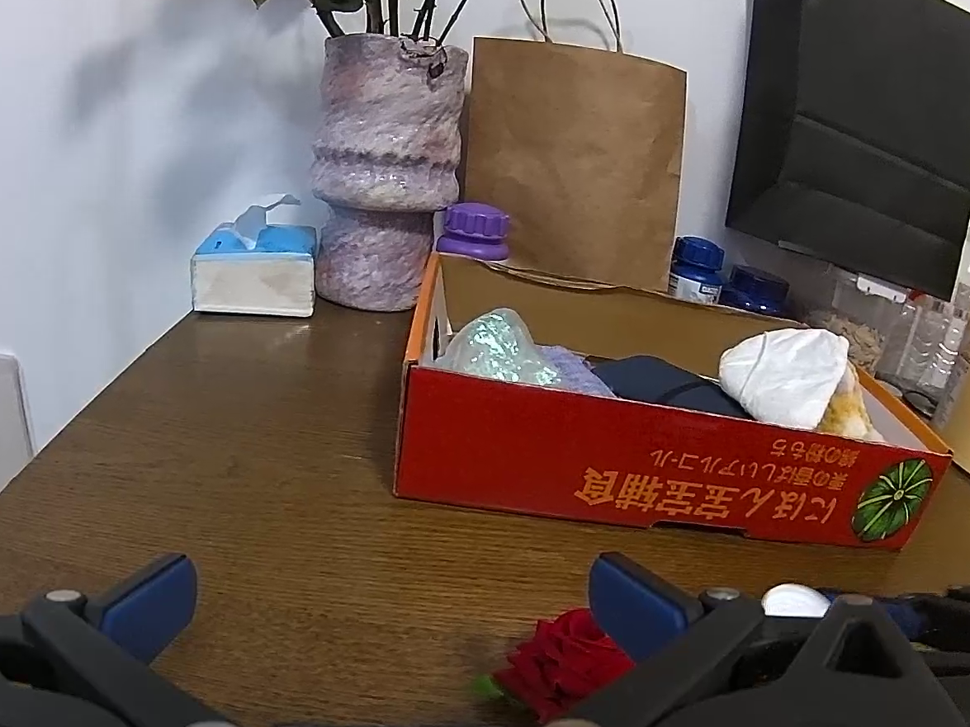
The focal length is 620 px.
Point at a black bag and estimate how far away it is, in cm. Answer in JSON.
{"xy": [863, 106], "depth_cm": 39.7}
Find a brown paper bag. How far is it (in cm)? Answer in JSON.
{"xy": [574, 133], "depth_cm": 48.9}
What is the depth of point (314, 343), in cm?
46.4
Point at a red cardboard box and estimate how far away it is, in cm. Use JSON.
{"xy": [478, 441], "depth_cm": 27.2}
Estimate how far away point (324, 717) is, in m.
0.183
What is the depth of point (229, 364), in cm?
41.7
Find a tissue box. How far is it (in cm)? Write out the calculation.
Pixel: (272, 278)
Endpoints: (251, 313), (255, 235)
Apparent size = √((255 − 251)² + (313 − 235)²) = 78 px
Actual size ≈ 6.6 cm
Distance from the camera = focal length × actual size / apparent size = 620 × 6.6 / 78 = 52.5 cm
